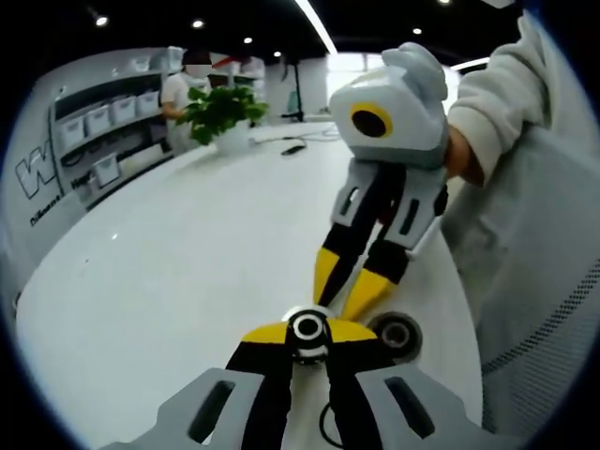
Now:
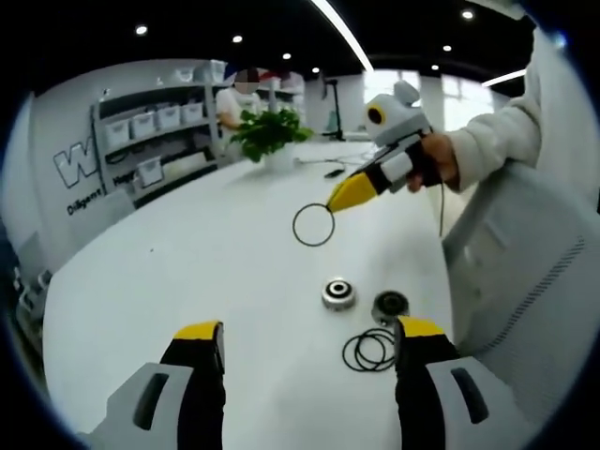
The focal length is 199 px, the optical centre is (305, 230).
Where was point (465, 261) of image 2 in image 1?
[473, 249]
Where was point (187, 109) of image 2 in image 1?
[142, 99]
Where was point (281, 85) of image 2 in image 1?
[241, 70]
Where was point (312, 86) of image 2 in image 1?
[273, 70]
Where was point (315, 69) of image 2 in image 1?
[277, 53]
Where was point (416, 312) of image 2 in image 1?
[430, 338]
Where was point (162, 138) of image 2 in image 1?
[118, 133]
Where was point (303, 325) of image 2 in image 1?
hidden
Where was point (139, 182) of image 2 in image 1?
[95, 182]
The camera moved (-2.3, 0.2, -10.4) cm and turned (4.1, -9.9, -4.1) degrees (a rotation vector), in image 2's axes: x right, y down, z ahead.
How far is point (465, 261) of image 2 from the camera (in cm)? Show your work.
In image 1: (473, 249)
Lens distortion: too large to triangulate
Depth ≈ 25.1 cm
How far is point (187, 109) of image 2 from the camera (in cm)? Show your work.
In image 1: (142, 99)
Lens distortion: too large to triangulate
Depth ≈ 162.6 cm
